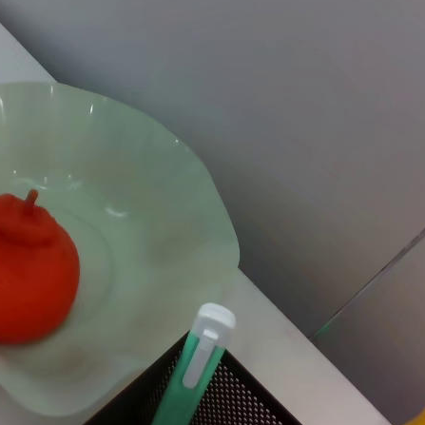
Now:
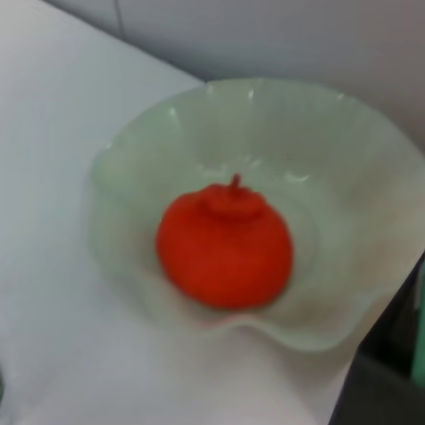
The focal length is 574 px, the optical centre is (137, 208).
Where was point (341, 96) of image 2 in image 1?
[177, 143]
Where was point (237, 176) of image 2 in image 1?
[34, 193]
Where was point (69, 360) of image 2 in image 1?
out of view
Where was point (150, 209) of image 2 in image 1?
out of view
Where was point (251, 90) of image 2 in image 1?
[92, 106]
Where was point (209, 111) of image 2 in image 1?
[41, 114]
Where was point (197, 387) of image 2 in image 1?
out of view
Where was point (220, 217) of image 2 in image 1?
[1, 235]
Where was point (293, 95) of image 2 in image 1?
[131, 126]
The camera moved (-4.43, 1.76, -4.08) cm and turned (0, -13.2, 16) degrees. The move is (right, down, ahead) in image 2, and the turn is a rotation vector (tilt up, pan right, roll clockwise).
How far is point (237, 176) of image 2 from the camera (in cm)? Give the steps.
Match in image 1: (34, 193)
Lens distortion: small
With the camera's turn undone = (34, 193) rotated by (0, 13.2, -16) degrees = (166, 204)
Disparity in x = 166 - 237 = -71 px
Pixels from centre = 166 - 137 = 29 px
Depth = (focal length * move right - pixels from centre * move ahead) / disparity = (574 * (-4.43) - 29 * (-4.08)) / (-71) = (-2542.82 - (-118.32)) / (-71) = -2424.5 / (-71) = 34.1 cm
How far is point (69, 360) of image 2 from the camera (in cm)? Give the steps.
Match in image 1: out of view, so can't triangulate
Depth by eye: about 36.5 cm
